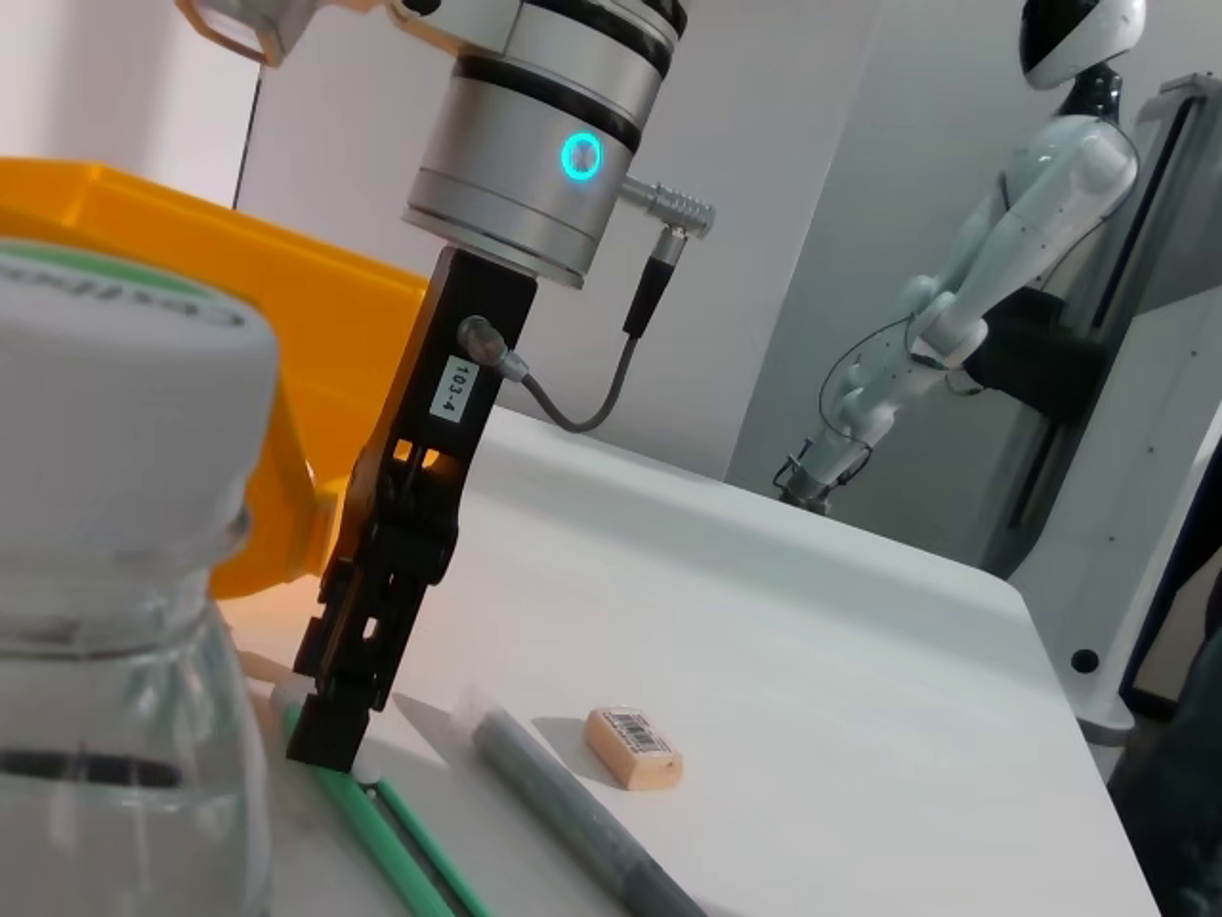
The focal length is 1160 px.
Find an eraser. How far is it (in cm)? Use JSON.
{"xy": [621, 734], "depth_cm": 39.9}
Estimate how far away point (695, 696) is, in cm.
47.4
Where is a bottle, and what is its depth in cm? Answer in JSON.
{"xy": [138, 377], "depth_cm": 8.7}
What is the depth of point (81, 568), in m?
0.091
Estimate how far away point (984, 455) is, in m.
2.207
